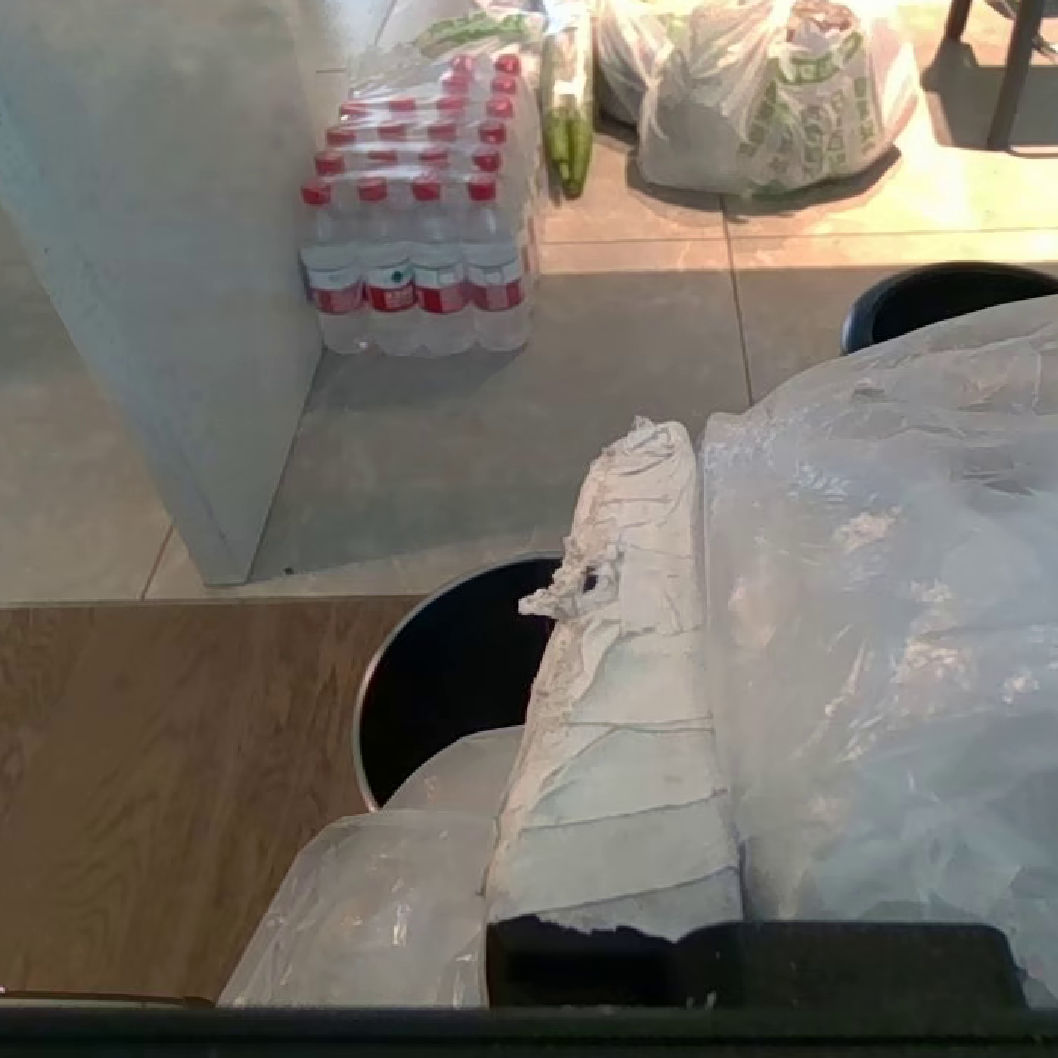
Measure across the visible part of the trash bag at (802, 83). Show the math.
Actual size ≈ 45.9 cm
Edges: (606, 83), (916, 83)
Size in pixels = 916 - 606 = 310 px
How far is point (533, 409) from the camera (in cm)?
112.1
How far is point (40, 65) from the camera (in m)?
0.649
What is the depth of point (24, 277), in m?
1.362
